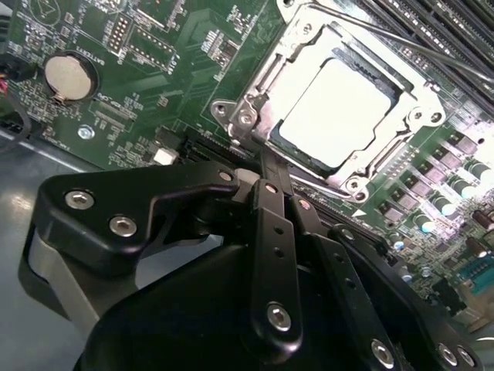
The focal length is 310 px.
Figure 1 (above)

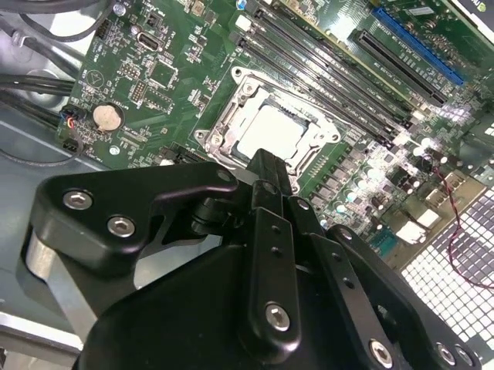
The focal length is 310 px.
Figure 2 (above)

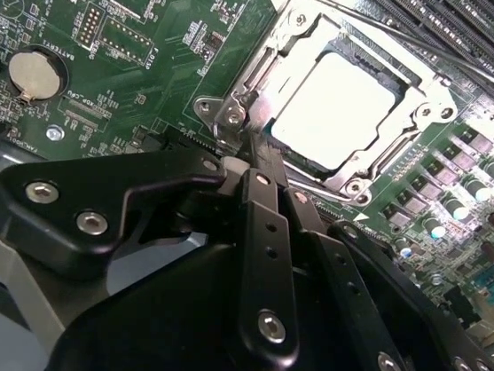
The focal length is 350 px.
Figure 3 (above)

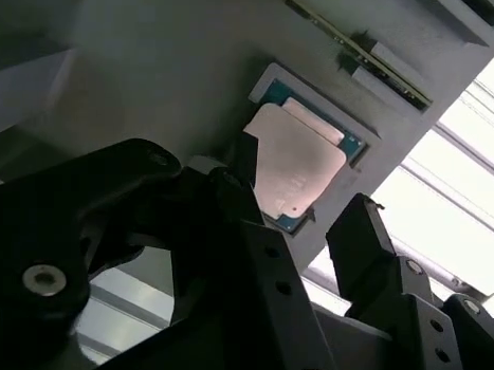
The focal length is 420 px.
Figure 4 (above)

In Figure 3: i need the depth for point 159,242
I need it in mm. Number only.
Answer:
107
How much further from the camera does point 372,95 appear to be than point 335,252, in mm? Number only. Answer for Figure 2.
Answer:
142
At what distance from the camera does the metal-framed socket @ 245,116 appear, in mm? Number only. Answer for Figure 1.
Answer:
149
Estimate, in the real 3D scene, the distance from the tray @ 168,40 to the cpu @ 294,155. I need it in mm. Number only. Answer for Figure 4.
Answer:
69
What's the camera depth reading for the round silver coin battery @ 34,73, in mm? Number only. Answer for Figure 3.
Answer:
137
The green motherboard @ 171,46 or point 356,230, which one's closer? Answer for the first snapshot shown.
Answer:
green motherboard @ 171,46
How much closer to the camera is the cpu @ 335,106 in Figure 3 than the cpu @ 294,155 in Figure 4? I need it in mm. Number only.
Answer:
25
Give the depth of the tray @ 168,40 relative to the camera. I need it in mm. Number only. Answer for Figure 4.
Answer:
174
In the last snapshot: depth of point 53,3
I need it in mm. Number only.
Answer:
170
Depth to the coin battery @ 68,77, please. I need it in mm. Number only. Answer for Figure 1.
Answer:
138
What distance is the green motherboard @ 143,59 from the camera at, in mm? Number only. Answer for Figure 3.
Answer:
143
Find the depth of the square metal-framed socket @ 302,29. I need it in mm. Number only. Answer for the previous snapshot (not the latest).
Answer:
135
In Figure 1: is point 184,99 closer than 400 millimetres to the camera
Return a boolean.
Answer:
True
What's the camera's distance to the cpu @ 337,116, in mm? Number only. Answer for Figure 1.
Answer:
148
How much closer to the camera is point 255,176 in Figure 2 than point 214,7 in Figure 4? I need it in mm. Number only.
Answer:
30
